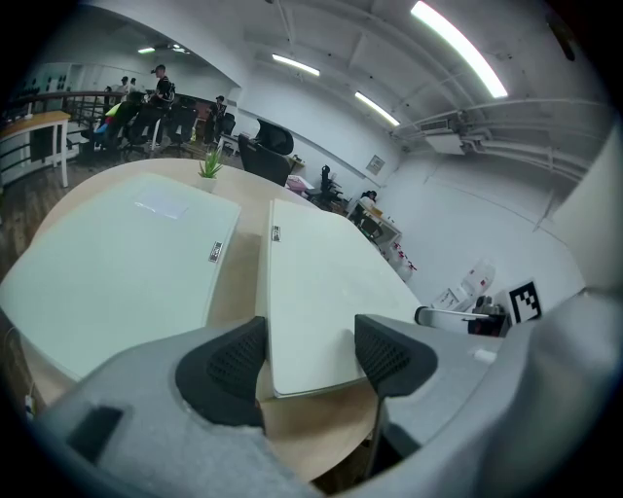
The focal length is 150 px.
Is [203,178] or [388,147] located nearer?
[203,178]

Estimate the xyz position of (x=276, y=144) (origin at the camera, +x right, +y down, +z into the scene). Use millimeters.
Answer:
(-215, -635, 818)

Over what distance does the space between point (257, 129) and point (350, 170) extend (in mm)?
3457

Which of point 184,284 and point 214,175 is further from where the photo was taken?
point 214,175

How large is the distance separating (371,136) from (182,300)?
5.62m

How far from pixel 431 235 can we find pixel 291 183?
8.885 ft

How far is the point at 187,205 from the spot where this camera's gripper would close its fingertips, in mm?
257

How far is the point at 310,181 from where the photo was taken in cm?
493.2

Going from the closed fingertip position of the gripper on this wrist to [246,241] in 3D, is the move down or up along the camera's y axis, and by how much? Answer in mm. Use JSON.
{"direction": "up", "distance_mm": 60}

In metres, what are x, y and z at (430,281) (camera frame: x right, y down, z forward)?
(1.958, 0.609, 1.990)

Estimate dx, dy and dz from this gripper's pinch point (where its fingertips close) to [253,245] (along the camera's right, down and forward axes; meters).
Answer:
(-0.134, -0.051, 0.201)

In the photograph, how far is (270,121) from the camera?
385.6 centimetres

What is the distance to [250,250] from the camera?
0.29m

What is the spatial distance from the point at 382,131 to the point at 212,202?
221.20 inches

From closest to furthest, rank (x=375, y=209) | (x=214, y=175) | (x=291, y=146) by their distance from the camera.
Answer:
(x=214, y=175)
(x=291, y=146)
(x=375, y=209)

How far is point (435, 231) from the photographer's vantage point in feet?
7.46

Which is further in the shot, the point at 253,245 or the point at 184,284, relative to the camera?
the point at 253,245

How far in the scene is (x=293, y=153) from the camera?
4441mm

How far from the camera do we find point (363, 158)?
4362mm

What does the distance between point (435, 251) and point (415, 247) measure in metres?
0.48

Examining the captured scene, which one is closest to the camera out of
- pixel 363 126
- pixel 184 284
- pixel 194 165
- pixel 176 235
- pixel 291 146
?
pixel 184 284

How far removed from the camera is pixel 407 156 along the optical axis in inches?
158.67

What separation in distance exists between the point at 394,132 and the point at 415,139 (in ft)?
2.17

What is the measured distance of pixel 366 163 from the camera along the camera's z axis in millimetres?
4452

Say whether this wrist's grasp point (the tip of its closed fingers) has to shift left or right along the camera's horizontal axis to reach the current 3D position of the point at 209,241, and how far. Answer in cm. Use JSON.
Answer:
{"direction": "left", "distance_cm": 14.1}

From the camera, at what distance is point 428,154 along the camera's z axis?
310.4 cm

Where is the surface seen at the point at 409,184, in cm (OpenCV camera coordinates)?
(273.8, -168.2, 350.3)
